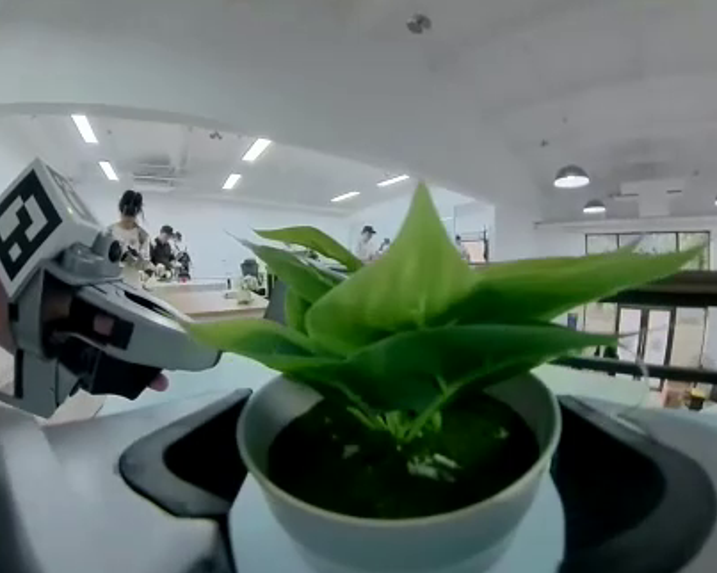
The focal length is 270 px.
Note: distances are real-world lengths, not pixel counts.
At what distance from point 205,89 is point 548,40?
358.5cm

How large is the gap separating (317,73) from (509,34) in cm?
223.1

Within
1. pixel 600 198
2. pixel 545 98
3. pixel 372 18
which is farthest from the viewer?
pixel 600 198

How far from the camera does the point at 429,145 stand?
3213mm

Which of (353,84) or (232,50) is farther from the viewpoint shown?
(353,84)

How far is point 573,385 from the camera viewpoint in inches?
14.80

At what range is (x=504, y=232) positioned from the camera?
5.222 m

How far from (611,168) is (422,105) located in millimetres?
4413

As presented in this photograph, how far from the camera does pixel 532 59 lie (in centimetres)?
221.2

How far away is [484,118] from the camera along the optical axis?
3607 mm

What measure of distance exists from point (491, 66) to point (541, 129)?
1.663 metres

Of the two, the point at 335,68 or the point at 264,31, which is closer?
the point at 264,31

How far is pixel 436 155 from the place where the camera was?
10.919 feet

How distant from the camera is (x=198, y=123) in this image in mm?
1827

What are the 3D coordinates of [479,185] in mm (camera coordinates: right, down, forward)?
(2008, -1690, 4014)

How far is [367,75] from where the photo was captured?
2.496 meters

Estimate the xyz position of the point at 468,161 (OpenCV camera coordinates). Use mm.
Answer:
(1729, -2007, 3769)
